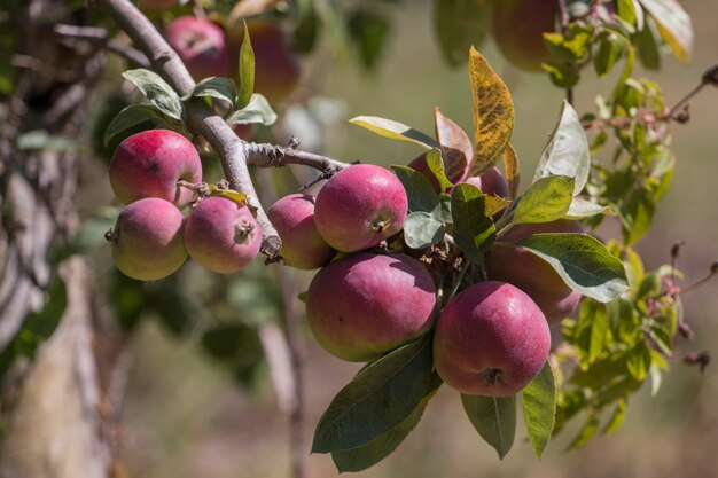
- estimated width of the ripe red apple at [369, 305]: 0.062 metres
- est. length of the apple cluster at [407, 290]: 0.147 metres
